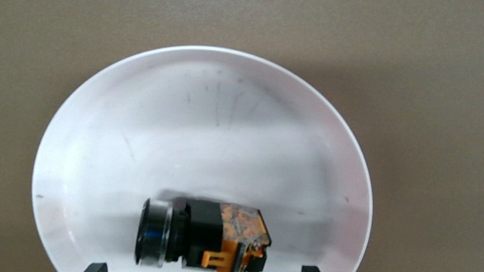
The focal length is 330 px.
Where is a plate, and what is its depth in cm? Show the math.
Position in the image: (197, 122)
Edge pixels: (32, 197), (370, 197)
Size in the image = 370 - 32 = 338 px
Actual size ≈ 18.3 cm
Distance = focal length × actual size / size in the image = 330 × 18.3 / 338 = 17.9 cm
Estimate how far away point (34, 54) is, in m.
0.174
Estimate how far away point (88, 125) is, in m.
0.178
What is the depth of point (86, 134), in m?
0.180
